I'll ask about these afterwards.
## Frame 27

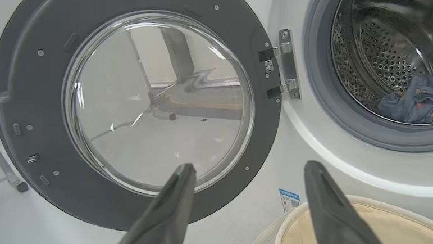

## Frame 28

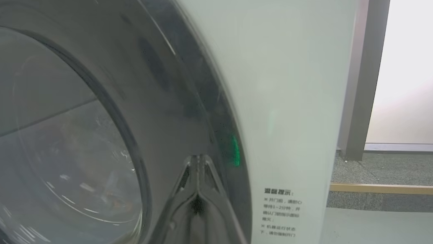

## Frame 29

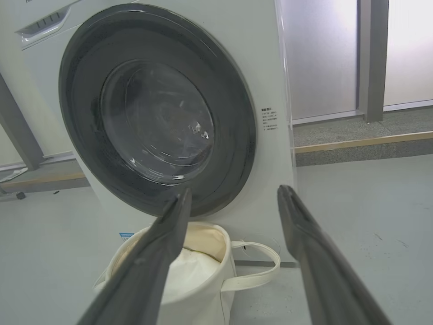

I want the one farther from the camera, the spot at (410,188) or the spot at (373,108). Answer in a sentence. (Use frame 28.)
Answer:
Between the spot at (410,188) and the spot at (373,108), the more distant from the lens is the spot at (373,108).
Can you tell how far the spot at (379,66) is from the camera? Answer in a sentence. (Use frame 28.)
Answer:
Measured from the camera, the spot at (379,66) is 84.1 cm away.
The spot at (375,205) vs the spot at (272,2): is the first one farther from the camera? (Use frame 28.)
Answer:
yes
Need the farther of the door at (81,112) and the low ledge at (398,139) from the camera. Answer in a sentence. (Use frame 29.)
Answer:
Between the door at (81,112) and the low ledge at (398,139), the more distant from the lens is the low ledge.
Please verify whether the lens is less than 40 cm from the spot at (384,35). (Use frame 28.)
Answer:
no
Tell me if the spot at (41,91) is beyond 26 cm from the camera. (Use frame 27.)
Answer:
yes
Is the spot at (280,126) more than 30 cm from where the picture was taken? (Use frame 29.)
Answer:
yes
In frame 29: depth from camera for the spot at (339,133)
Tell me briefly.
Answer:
The spot at (339,133) sits 109.8 cm from the camera.
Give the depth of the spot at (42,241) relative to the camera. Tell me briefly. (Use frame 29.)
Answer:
The depth of the spot at (42,241) is 111.4 cm.
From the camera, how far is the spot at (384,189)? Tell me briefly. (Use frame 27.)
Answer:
The depth of the spot at (384,189) is 47.6 cm.
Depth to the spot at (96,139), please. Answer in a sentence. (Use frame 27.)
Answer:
Looking through the camera, the spot at (96,139) is about 43.9 cm away.
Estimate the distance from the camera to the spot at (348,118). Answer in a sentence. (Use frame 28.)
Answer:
The spot at (348,118) lies at roughly 91.9 cm from the camera.
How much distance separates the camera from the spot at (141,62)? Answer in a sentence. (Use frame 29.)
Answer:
In camera coordinates, the spot at (141,62) has a depth of 48.7 cm.
